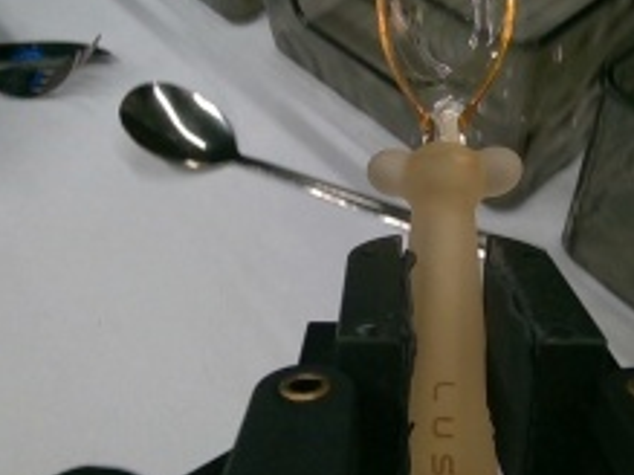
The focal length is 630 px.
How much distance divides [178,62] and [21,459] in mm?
189

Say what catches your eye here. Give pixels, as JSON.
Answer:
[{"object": "plastic spoon", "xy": [447, 183]}]

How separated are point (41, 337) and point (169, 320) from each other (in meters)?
0.047

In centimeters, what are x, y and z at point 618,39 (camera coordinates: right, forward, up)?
(9.8, 19.6, 6.5)

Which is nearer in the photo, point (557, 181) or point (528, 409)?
point (528, 409)

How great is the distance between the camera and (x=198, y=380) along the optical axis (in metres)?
0.214

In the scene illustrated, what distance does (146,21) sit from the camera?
339 mm

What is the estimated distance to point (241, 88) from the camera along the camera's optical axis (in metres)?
0.294

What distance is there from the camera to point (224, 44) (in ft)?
1.035

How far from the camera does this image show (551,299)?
76 millimetres

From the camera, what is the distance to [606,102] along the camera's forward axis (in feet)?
0.506

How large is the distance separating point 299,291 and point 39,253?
109 millimetres

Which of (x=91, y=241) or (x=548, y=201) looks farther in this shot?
(x=91, y=241)

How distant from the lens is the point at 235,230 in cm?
24.7

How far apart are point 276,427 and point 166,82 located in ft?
0.782

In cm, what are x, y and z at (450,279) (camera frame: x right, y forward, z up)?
(1.9, 9.0, -0.6)

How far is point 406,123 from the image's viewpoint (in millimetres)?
243
